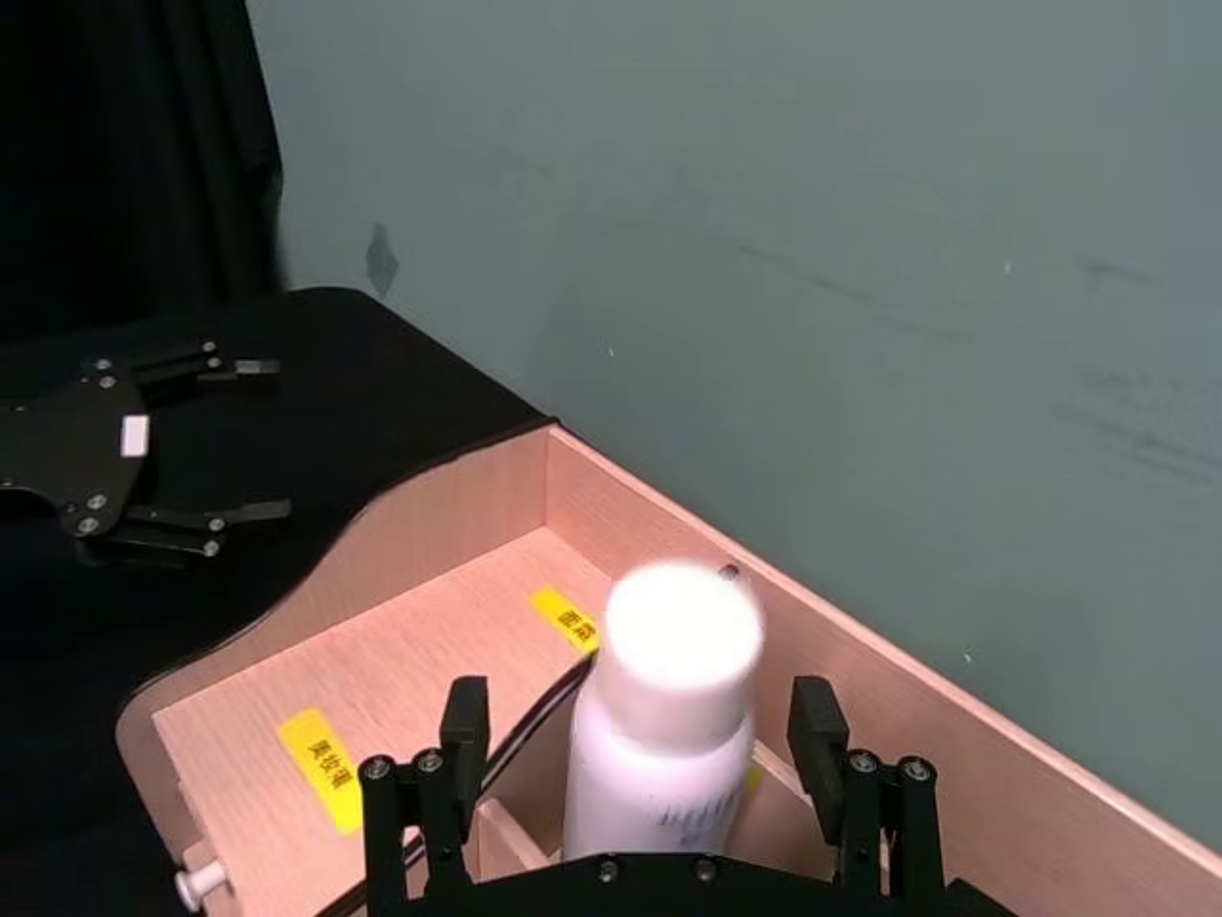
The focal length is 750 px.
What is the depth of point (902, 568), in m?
0.408
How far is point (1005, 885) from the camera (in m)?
0.220
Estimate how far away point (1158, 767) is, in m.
0.339
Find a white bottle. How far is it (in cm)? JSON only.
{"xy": [663, 726], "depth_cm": 15.7}
